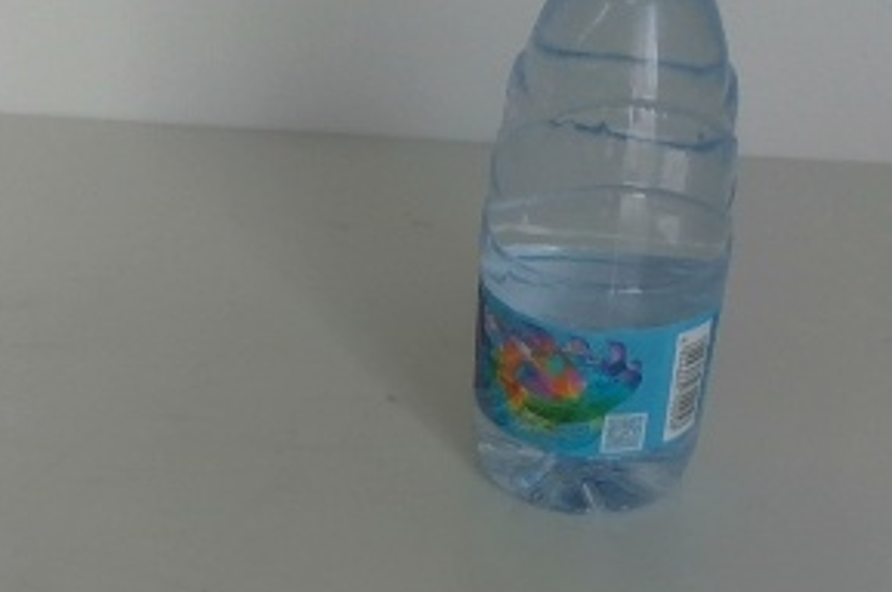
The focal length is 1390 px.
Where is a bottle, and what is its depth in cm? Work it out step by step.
Pixel: (603, 257)
Opposite edges: (483, 217), (729, 235)
Size in the image = √((729 − 483)² + (235 − 217)²) = 247 px
Real size ≈ 6.3 cm
Depth = focal length × real size ÷ size in the image = 1390 × 6.3 ÷ 247 = 35.5 cm
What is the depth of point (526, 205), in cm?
34.9
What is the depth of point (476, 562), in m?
0.373
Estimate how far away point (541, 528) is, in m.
0.386
